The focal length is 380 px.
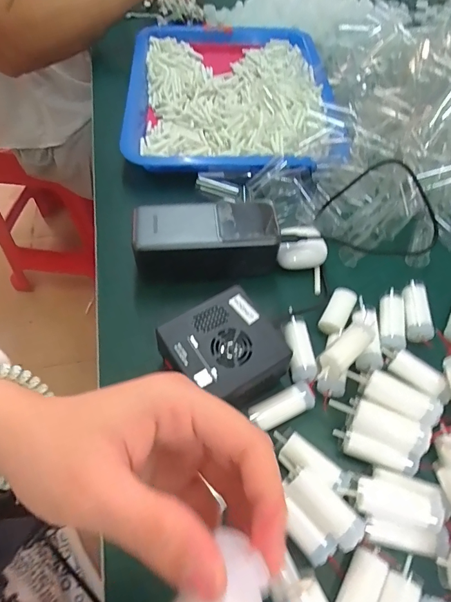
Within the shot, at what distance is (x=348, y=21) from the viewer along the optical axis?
23.79 inches

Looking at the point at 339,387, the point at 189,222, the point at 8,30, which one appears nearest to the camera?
the point at 339,387

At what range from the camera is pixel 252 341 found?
0.281 meters

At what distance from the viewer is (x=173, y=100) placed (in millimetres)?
515

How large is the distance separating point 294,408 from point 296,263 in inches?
5.66

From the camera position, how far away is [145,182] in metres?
0.470

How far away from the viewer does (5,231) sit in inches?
41.54

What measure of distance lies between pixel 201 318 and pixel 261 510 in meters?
0.170

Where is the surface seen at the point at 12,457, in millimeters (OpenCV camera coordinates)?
(-79, 58, 144)

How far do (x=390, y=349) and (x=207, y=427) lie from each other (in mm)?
224

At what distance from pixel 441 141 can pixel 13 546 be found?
0.509 meters

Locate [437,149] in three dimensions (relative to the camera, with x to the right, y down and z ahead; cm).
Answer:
(23.4, -16.7, 42.4)

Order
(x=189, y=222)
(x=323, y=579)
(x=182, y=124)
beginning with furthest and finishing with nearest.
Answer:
(x=182, y=124), (x=189, y=222), (x=323, y=579)

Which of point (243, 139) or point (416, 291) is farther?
point (243, 139)

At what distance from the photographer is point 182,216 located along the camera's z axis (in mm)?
349

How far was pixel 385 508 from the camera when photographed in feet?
0.790

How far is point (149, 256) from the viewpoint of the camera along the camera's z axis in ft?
1.115

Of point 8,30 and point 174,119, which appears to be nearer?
point 174,119

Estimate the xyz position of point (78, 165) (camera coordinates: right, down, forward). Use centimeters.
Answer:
(-29.5, -27.1, 77.0)

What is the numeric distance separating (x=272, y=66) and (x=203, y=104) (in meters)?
0.142

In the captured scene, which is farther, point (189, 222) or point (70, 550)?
point (70, 550)

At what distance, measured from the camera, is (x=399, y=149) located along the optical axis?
0.425 metres

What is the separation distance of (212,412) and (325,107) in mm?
457
